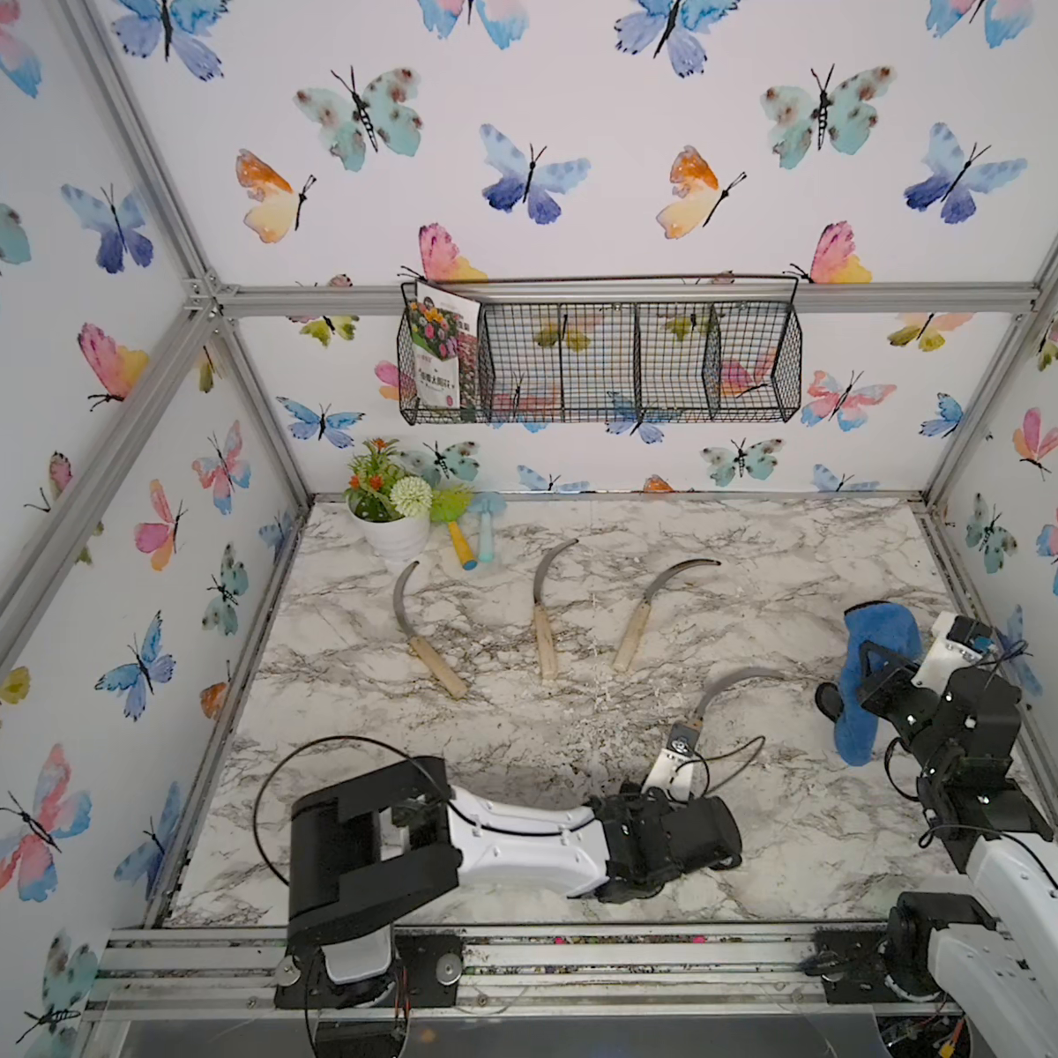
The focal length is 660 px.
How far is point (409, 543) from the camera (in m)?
1.109
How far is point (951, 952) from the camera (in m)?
0.616
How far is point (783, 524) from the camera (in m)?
1.196
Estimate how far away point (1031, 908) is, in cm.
51.3
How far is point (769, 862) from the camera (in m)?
0.832
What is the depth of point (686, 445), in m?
1.200
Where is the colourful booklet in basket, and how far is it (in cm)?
(440, 316), 88.6 cm
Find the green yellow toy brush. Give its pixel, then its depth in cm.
(448, 507), 119.8 cm
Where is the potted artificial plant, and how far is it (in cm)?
(390, 505), 102.9 cm
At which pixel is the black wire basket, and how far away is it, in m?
(612, 346), 0.987 m
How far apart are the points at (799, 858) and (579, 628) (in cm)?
44.3
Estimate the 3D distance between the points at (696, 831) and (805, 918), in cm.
29.8
